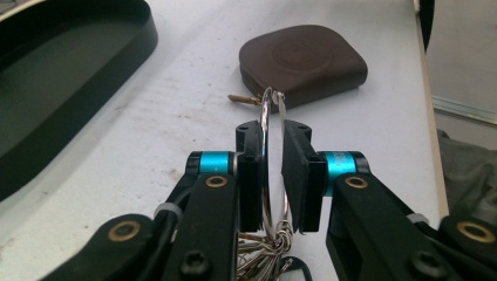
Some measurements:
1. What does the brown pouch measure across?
11 cm
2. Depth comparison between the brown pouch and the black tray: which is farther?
the black tray
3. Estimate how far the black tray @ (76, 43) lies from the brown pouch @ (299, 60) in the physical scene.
26 cm
